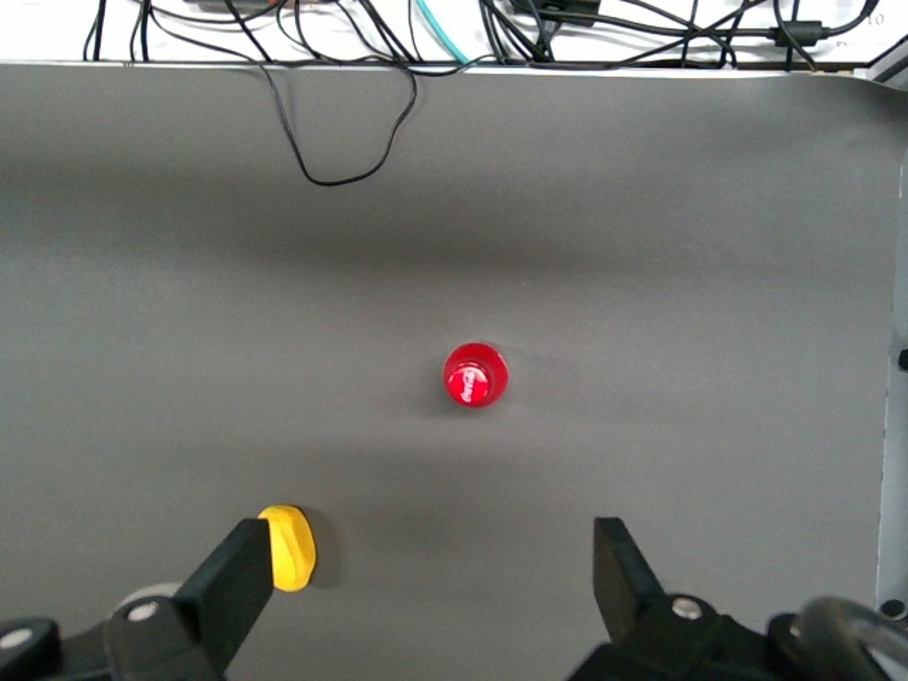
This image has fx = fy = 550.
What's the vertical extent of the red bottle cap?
I'd say 17.5 cm.
